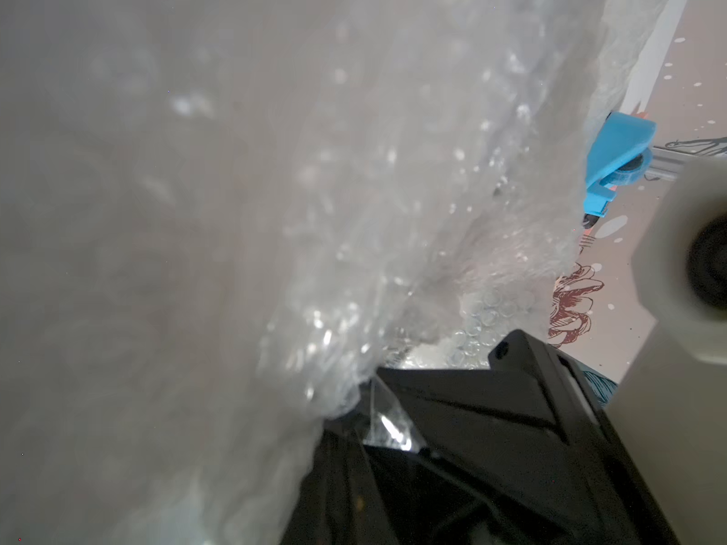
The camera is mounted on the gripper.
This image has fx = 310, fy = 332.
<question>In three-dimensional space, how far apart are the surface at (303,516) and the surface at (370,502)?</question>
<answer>roughly 0.015 m</answer>
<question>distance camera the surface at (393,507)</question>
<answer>roughly 0.089 m</answer>
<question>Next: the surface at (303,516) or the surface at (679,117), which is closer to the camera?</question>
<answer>the surface at (303,516)</answer>
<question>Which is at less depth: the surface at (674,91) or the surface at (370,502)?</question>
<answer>the surface at (370,502)</answer>
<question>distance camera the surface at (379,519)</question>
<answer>roughly 0.063 m</answer>
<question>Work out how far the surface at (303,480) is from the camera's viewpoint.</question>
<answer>roughly 0.071 m</answer>
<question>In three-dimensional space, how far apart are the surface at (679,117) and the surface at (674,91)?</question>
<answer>roughly 0.075 m</answer>
